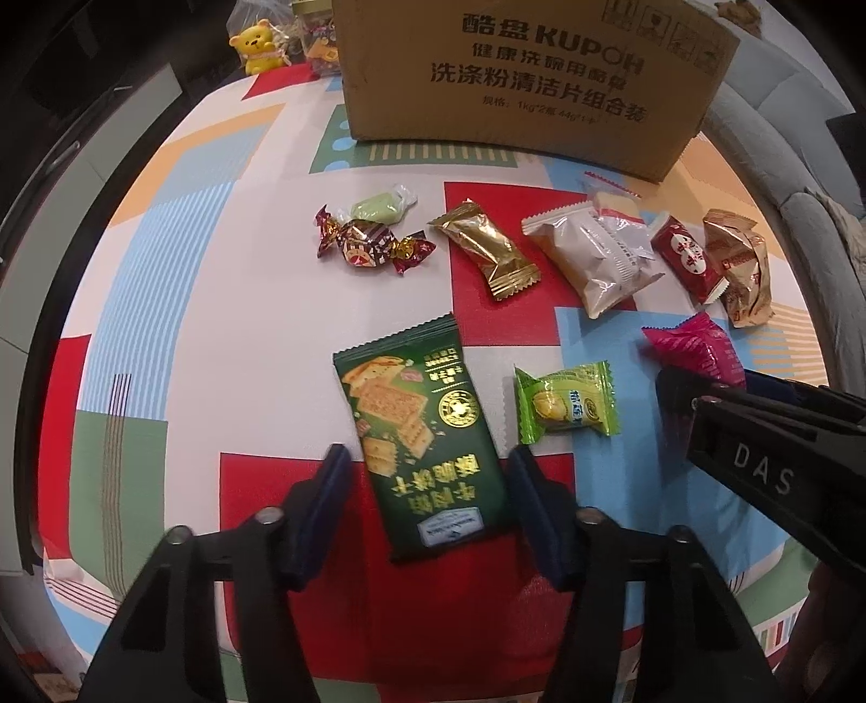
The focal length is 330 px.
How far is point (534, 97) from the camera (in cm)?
13.8
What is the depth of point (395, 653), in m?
0.097
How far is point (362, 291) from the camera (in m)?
0.147
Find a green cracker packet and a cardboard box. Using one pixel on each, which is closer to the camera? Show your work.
Green cracker packet: at (431, 459), depth ~ 11.4 cm
Cardboard box: at (578, 106), depth ~ 13.7 cm
Depths: 11.4 < 13.7
Answer: green cracker packet
